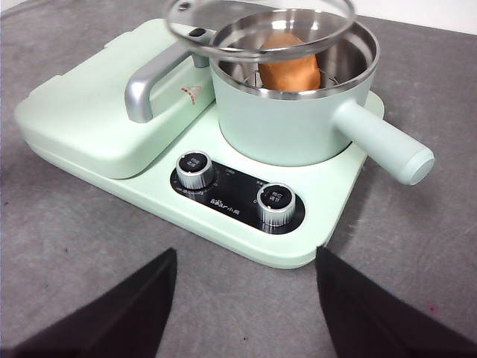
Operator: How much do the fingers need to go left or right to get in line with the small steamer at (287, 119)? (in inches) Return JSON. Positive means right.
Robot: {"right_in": 1.4}
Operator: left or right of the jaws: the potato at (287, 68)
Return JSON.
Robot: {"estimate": "right"}
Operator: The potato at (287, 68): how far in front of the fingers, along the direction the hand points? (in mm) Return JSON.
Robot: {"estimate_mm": 215}
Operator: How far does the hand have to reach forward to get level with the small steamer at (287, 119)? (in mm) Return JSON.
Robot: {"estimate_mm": 180}
